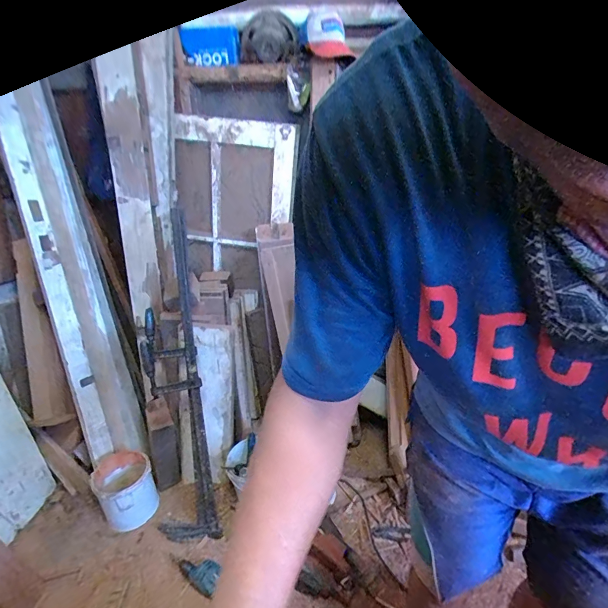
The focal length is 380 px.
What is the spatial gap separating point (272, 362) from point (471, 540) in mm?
1135

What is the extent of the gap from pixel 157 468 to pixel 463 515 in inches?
45.29

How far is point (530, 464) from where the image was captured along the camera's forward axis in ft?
1.638

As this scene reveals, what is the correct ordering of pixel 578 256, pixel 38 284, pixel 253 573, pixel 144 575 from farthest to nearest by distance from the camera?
pixel 38 284
pixel 144 575
pixel 253 573
pixel 578 256

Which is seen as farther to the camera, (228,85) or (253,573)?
(228,85)

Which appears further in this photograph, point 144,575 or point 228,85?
point 228,85

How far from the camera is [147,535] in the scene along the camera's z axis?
4.070ft

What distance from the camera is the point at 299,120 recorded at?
129.8 cm

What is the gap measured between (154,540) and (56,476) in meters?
0.481

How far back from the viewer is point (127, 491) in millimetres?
1235

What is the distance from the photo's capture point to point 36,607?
3.492ft

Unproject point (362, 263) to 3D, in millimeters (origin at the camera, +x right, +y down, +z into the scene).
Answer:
(43, -30, 278)

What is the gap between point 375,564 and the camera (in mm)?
1132

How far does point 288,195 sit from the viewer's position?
1411mm

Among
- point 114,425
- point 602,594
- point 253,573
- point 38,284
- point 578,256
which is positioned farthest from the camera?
point 114,425

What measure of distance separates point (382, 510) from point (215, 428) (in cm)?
62.7

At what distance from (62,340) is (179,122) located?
834 mm

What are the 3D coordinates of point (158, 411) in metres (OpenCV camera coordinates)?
(-0.480, 0.354, 1.241)

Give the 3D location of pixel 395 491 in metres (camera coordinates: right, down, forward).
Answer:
(0.308, 0.634, 1.275)

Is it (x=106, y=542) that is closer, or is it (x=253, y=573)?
(x=253, y=573)

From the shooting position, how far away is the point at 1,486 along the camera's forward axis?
1.234 metres

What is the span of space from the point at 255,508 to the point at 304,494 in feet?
0.149

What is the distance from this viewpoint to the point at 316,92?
1183mm
